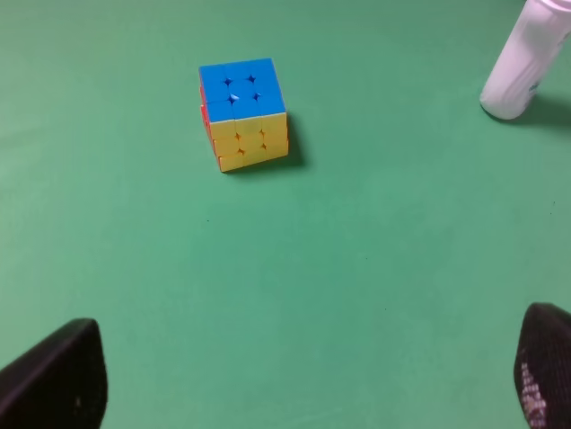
| the spot at (322, 84) z distance from camera (cm) | 48 |
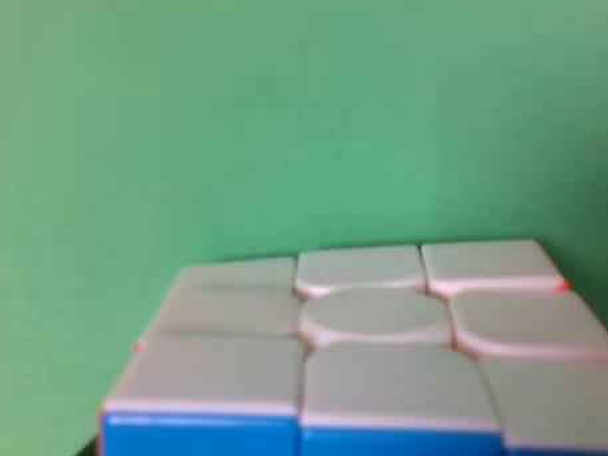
| the spot at (252, 23) z distance from camera (cm) | 15 |
